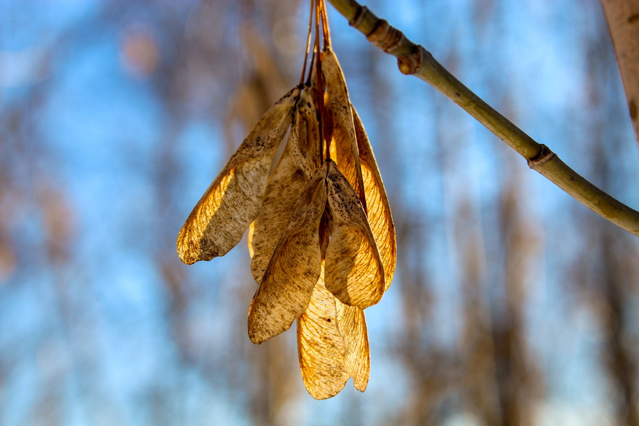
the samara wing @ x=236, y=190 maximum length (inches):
1.4
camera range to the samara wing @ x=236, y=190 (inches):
4.4
